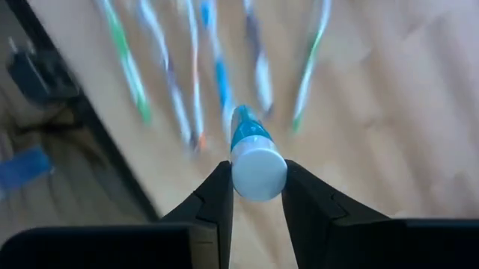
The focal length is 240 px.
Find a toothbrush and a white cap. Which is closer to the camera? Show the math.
Toothbrush: pixel (303, 93), depth ≈ 29.6 cm
White cap: pixel (260, 168), depth ≈ 9.5 cm
Depths: 9.5 < 29.6
Closer to the camera: white cap
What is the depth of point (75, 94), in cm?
28.0
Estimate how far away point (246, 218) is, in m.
0.34
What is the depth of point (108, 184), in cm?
54.6
